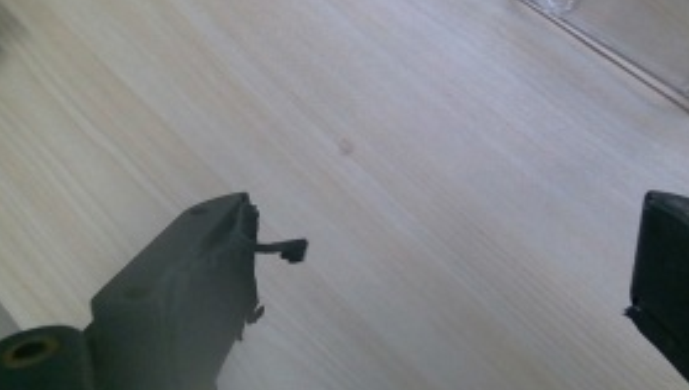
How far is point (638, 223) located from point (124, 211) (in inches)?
7.90

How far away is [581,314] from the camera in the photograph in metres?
0.174

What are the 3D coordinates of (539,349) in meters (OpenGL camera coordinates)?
(0.066, -0.052, -0.176)

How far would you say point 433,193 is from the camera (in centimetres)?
19.4

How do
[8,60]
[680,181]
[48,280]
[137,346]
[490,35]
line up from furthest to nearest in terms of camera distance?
[8,60]
[48,280]
[490,35]
[680,181]
[137,346]

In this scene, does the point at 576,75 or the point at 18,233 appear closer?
the point at 576,75

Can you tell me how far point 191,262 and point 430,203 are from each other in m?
0.130

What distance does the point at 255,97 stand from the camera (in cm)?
22.2

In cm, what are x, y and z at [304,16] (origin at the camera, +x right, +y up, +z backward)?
(-1.5, 7.3, -21.9)

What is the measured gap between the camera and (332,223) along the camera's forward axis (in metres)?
0.205

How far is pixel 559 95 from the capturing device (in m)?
0.184

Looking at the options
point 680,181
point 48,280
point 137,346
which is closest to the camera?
point 137,346

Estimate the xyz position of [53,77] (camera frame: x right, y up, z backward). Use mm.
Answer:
(-132, 53, -257)

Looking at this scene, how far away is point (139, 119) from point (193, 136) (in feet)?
0.094

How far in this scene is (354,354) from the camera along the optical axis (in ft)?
0.643

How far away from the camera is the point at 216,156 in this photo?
0.737ft

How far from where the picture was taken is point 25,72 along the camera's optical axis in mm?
261

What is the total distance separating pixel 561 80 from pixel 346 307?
0.372 ft

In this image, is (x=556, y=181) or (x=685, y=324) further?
(x=556, y=181)

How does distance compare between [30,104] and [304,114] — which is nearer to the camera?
[304,114]

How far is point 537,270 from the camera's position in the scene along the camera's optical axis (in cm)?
18.0

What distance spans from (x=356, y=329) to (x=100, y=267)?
11.4 centimetres
